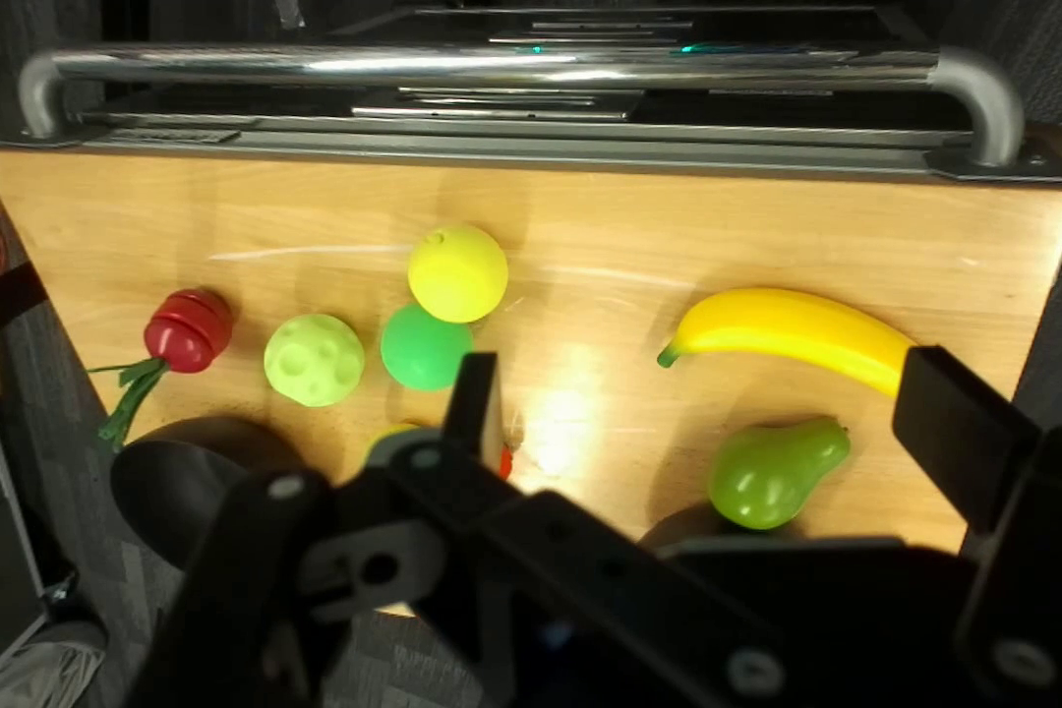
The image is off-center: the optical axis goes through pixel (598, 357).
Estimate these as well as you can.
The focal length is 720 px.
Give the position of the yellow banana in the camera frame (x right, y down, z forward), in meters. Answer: (0.097, -0.021, 0.420)
